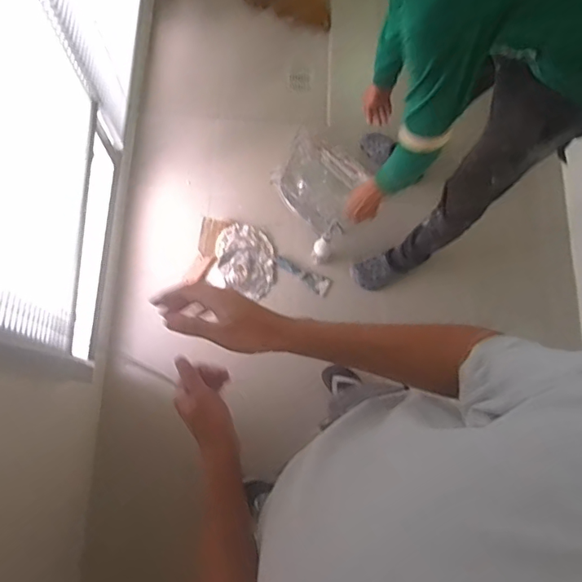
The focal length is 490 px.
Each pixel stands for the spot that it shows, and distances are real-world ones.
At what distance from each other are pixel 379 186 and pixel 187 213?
743 millimetres

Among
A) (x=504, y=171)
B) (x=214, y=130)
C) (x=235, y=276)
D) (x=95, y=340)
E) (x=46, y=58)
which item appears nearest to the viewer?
(x=46, y=58)

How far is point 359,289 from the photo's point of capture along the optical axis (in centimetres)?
160.5

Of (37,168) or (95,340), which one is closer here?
(37,168)

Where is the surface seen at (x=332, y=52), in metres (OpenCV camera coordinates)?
(0.152, -0.866, 1.795)

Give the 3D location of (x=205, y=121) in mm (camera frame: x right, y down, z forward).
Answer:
(-297, -593, 1725)

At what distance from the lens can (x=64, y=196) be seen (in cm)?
113.0

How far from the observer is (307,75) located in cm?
176.4

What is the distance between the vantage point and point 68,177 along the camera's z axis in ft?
3.717

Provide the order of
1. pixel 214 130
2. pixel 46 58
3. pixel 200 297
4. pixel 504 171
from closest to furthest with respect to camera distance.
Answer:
pixel 200 297, pixel 46 58, pixel 504 171, pixel 214 130

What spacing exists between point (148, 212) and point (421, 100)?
1023 mm

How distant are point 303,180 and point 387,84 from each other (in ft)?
1.565

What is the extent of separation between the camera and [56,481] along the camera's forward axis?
4.053ft

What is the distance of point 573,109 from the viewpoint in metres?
0.990

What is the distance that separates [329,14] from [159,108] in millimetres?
704

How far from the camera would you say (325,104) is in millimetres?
1727

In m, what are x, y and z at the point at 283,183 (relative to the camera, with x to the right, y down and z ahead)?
(-0.026, -0.360, 1.659)

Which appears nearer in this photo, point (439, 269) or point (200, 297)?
point (200, 297)

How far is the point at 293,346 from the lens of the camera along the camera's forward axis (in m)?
0.543

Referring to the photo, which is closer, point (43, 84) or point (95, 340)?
point (43, 84)

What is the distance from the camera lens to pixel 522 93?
1040 millimetres

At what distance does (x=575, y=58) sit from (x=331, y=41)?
106.1cm

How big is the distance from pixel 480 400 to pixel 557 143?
83.7 cm
